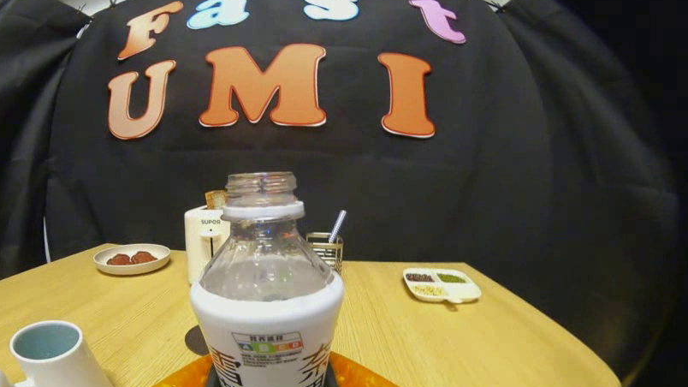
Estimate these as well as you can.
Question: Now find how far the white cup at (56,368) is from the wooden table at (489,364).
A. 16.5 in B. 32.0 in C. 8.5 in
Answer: A. 16.5 in

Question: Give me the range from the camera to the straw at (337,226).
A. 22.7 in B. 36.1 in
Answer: A. 22.7 in

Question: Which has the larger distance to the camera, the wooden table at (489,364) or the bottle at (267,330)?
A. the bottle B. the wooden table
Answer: B. the wooden table

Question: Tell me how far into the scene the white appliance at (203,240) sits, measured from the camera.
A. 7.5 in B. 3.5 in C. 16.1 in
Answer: C. 16.1 in

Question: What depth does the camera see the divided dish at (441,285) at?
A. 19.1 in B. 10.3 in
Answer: A. 19.1 in

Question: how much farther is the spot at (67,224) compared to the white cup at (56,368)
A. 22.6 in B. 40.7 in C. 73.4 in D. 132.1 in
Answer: A. 22.6 in

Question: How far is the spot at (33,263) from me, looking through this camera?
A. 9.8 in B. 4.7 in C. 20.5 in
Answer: C. 20.5 in

